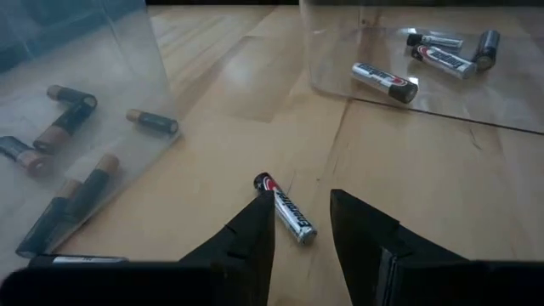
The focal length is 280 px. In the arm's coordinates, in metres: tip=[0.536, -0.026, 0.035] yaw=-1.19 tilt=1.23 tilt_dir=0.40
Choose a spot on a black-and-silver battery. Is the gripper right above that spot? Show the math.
Black-and-silver battery: pixel (395, 86)
Going straight down, the gripper lands at: (298, 236)
Gap right in the image ≈ 0.073 m
Gap up in the image ≈ 0.105 m
Image right, in the arm's axes = (cos(yaw), sin(yaw)) = (cos(-1.19), sin(-1.19)) = (0.372, -0.928)
Image up, in the arm's axes = (-sin(yaw), cos(yaw)) = (0.928, 0.372)
Move = gap right × image right + gap up × image up = 0.073 × (0.372, -0.928) + 0.105 × (0.928, 0.372) = (0.125, -0.029) m
Target = tip + move = (0.536, -0.026) + (0.125, -0.029) = (0.661, -0.055) m
Distance to move = √(0.125² + (-0.029)²) = 0.128 m
Lined up (within 0.02 m)? 0.128 ≥ 0.02, so no
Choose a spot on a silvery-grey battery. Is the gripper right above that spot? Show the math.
Silvery-grey battery: pixel (297, 223)
Going straight down, the gripper lands at: (298, 236)
Gap right in the image ≈ 0.000 m
Gap up in the image ≈ 0.005 m
Image right, in the arm's axes = (cos(yaw), sin(yaw)) = (cos(-1.19), sin(-1.19)) = (0.372, -0.928)
Image up, in the arm's axes = (-sin(yaw), cos(yaw)) = (0.928, 0.372)
Move = gap right × image right + gap up × image up = 0.000 × (0.372, -0.928) + 0.005 × (0.928, 0.372) = (0.005, 0.002) m
Target = tip + move = (0.536, -0.026) + (0.005, 0.002) = (0.541, -0.024) m
Distance to move = √(0.005² + 0.002²) = 0.005 m
Lined up (within 0.02 m)? 0.005 < 0.02, so yes
